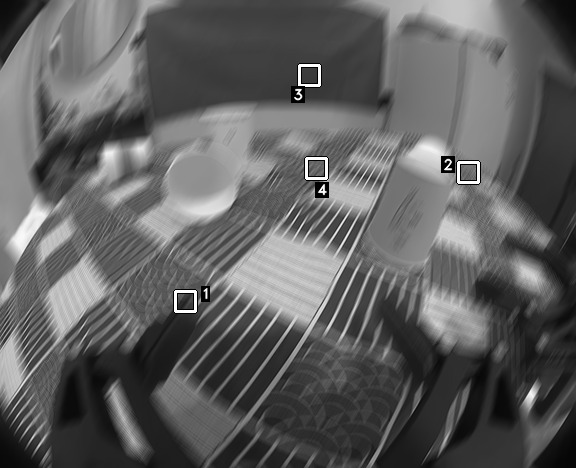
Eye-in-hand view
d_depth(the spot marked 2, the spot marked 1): 29.7 centimeters
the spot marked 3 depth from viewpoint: 81.9 centimeters
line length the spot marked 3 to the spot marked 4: 79.6 centimeters
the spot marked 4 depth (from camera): 32.6 centimeters
